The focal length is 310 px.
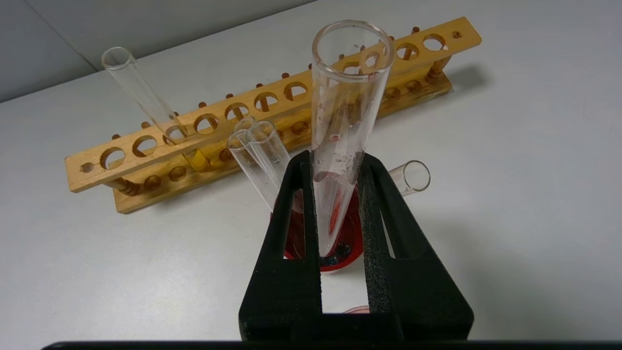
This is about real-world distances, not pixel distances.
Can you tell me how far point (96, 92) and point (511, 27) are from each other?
573 millimetres

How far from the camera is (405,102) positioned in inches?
14.77

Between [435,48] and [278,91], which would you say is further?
[435,48]

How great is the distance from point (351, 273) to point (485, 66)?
0.316 meters

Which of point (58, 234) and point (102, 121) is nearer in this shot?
point (58, 234)

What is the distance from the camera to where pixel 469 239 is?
1.063 ft

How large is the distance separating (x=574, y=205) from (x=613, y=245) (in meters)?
0.049

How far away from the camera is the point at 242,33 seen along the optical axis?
0.446m

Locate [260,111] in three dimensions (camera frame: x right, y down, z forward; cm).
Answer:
(-4.4, -5.8, 29.6)

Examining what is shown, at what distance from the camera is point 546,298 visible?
0.983 feet

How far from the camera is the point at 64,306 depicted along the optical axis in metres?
0.321

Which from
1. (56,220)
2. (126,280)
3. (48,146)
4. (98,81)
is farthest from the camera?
(98,81)

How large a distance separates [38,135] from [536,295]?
0.603 m

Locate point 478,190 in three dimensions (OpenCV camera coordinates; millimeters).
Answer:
(188, 19, 343)

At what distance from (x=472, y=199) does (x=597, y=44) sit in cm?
28.8

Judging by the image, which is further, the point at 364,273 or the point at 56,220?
the point at 56,220

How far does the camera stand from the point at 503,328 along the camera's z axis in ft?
0.958

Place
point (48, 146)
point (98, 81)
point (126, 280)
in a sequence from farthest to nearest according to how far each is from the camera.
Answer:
point (98, 81) → point (48, 146) → point (126, 280)

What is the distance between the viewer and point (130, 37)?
1.378ft

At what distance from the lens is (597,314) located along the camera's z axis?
29.2 cm

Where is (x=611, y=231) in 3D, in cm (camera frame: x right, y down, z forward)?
(31.1, 6.0, 31.9)

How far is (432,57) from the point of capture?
308mm

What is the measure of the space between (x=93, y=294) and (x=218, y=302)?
0.439 feet
